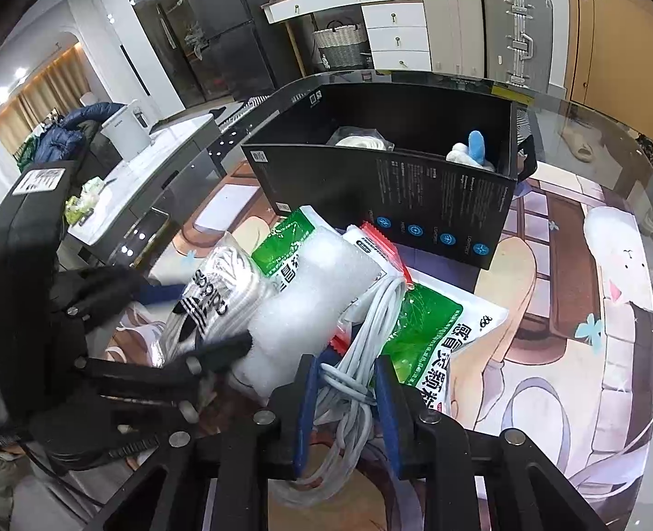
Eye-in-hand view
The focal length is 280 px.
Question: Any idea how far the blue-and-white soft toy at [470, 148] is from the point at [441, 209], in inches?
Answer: About 3.6 inches

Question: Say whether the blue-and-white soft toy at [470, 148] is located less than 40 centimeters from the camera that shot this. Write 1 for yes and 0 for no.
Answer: 1

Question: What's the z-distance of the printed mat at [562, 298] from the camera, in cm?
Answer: About 13.5 centimeters

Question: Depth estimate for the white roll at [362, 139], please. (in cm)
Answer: About 24.3 centimeters

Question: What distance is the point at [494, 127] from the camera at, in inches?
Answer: About 7.1 inches

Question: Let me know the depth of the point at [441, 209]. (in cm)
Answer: About 14.5 centimeters

